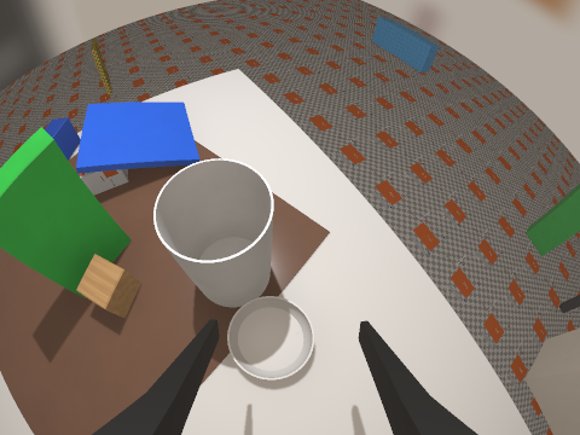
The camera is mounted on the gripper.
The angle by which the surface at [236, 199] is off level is 90 deg.
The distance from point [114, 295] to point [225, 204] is 4.8 inches.
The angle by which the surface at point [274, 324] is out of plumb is 90 deg.
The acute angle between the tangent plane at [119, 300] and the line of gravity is 0 deg.
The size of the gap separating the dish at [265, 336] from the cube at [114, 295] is 3.8 inches.
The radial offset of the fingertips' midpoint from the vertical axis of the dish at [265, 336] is 0.4 inches.
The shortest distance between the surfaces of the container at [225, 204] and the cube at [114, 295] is 2.2 inches.
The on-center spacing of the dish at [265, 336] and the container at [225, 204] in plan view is 2.8 inches.
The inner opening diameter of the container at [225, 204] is 2.7 inches.
